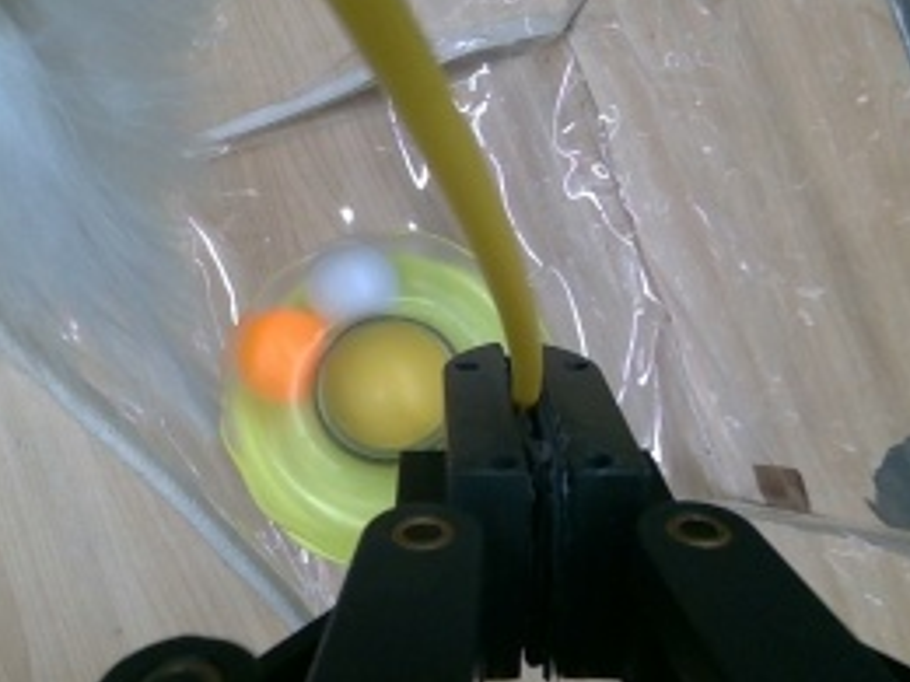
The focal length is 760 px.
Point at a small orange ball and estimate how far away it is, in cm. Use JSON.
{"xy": [281, 337], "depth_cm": 17.9}
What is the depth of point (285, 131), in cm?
31.8
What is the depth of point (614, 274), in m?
0.34
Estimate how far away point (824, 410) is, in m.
0.36
